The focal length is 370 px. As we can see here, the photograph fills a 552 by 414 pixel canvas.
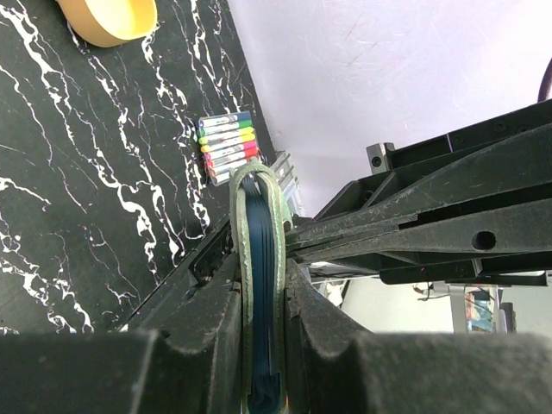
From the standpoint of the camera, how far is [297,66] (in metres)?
0.699

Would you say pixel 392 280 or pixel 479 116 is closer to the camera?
pixel 392 280

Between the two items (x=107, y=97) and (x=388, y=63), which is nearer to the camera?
(x=107, y=97)

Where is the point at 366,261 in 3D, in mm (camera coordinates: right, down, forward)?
(46, 28, 191)

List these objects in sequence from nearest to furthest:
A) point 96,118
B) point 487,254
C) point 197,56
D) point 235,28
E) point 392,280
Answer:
point 487,254, point 392,280, point 96,118, point 197,56, point 235,28

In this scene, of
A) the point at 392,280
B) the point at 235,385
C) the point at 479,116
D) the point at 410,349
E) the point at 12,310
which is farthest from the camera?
the point at 479,116

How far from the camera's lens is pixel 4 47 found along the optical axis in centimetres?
32.8

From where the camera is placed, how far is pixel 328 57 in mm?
670

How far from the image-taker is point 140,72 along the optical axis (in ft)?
1.530

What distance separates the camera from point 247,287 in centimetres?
10.9

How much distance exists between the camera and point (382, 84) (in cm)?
66.1

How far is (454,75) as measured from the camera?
2.008 ft

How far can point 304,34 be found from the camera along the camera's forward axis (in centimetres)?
66.4

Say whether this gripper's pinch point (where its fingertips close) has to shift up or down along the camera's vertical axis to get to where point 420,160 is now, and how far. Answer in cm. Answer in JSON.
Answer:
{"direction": "up", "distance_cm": 4.4}

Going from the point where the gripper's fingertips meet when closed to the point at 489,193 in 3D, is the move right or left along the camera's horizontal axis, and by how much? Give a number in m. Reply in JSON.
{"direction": "right", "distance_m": 0.091}

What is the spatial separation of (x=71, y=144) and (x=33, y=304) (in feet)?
0.525

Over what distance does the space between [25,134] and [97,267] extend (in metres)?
0.150

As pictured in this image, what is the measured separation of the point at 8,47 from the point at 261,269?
1.183 ft

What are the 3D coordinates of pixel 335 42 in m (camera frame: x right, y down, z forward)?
(0.104, -0.286, 0.652)

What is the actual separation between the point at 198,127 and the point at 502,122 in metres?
0.458

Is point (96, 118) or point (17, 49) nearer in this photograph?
point (17, 49)

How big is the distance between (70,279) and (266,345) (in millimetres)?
329

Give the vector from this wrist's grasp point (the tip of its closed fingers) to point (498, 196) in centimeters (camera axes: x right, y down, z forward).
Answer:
(9.7, -2.4, 0.5)

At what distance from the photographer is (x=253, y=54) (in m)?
0.705

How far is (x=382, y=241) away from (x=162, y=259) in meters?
0.384

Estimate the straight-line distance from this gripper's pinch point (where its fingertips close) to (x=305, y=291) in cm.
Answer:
5.3

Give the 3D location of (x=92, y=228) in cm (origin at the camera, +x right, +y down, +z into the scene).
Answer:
(-19.6, 2.3, 39.4)
